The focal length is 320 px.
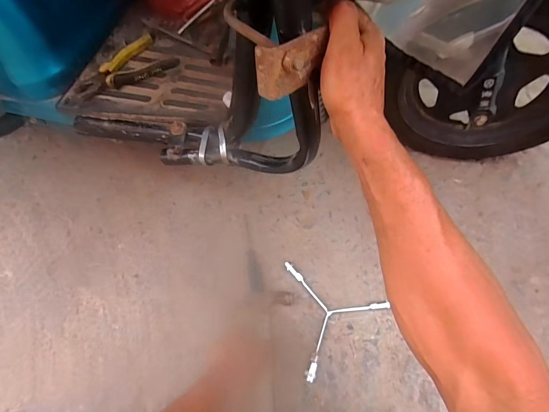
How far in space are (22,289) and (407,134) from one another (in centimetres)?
97.9

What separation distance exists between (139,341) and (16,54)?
566mm

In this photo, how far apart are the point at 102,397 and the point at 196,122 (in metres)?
0.55

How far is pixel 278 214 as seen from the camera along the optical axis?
77.4cm

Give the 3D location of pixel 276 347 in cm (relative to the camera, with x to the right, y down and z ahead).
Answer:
(0.4, 27.6, 61.7)

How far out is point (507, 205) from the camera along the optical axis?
762 mm

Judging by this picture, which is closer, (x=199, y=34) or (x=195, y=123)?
(x=195, y=123)

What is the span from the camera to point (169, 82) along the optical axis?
1.972 feet

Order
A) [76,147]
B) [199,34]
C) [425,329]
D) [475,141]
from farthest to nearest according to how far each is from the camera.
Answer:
[76,147] → [475,141] → [199,34] → [425,329]

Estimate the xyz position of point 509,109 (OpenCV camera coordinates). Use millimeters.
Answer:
(537, -221, 717)

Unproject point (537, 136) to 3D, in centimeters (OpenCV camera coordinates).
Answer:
(60.3, -15.9, 71.9)

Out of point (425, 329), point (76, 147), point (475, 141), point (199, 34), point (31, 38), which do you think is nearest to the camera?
point (425, 329)

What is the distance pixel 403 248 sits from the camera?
0.28m

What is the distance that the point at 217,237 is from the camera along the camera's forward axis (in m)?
0.76

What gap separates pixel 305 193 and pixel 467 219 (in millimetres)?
386

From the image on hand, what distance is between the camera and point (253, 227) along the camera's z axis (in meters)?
0.76

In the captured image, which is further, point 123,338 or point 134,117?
point 123,338

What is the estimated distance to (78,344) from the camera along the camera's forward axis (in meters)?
0.66

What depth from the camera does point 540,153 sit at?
0.83m

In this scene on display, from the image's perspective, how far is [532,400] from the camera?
0.702 ft

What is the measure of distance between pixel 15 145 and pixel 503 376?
1.17 meters

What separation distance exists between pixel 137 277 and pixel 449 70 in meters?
0.70

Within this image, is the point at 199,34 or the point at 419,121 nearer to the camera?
the point at 199,34
